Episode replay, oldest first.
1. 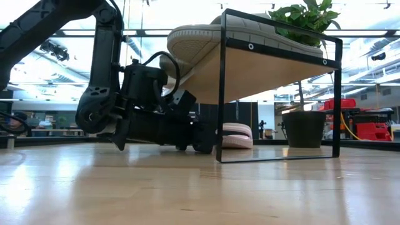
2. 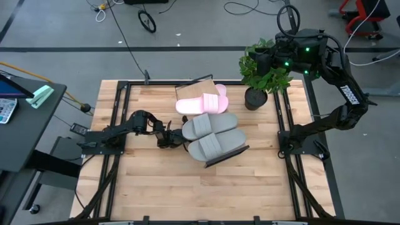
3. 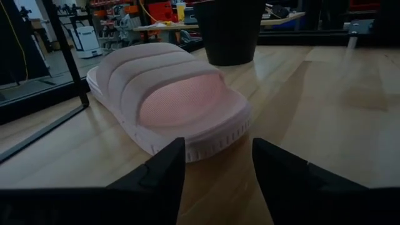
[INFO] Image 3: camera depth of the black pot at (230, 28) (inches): 12.3
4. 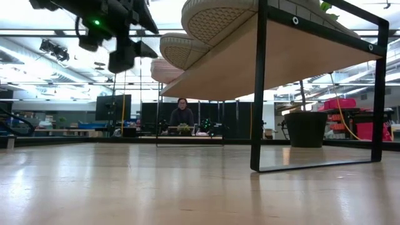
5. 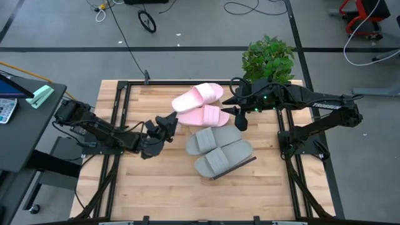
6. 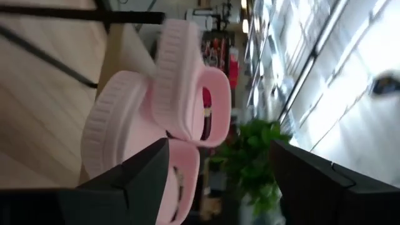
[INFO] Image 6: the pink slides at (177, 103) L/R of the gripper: left
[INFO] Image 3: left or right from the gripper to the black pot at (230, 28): right
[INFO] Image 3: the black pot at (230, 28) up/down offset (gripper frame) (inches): 2.9 up
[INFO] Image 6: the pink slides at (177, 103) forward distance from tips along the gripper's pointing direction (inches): 1.5
